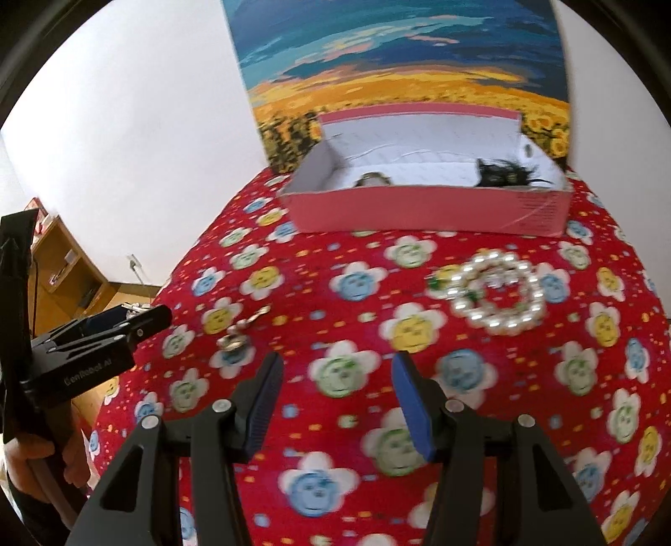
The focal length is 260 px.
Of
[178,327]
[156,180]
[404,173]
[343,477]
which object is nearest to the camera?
[343,477]

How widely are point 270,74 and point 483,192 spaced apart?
1.165 feet

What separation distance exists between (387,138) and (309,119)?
4.97 inches

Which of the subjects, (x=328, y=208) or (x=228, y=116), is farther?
(x=228, y=116)

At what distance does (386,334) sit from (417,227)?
0.109m

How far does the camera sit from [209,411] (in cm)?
6.9

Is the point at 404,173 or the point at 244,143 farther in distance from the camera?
the point at 244,143

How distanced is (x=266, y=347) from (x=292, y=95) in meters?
0.361

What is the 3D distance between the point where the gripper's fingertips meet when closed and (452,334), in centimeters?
7.8

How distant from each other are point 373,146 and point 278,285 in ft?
0.803

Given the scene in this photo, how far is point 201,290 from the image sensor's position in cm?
24.6

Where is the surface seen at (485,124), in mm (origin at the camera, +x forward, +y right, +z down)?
(240, 192, -216)

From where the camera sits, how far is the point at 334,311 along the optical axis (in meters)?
0.189

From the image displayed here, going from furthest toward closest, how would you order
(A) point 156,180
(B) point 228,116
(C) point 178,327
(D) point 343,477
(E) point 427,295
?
(A) point 156,180, (B) point 228,116, (C) point 178,327, (E) point 427,295, (D) point 343,477

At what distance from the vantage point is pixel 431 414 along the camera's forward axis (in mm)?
71

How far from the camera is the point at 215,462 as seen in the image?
0.164ft

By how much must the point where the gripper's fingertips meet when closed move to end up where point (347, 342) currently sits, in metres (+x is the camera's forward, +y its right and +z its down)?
(0.041, 0.006, -0.003)

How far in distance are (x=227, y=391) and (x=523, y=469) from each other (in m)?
0.179

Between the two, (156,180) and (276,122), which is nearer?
(276,122)

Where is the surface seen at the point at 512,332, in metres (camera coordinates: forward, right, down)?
(0.137, 0.114, 0.026)

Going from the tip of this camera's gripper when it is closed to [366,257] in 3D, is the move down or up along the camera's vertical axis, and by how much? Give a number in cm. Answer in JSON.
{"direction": "up", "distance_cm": 6.5}

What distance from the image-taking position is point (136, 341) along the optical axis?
136mm

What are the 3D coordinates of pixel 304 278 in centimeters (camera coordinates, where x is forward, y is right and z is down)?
(22.0, -2.8, -1.1)

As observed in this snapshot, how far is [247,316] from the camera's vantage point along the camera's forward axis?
209 mm

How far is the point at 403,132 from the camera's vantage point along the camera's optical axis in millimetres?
291

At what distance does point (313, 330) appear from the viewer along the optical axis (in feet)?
0.602

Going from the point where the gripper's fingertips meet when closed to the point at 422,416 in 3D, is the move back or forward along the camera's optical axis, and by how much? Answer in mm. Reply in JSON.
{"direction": "back", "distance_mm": 58}
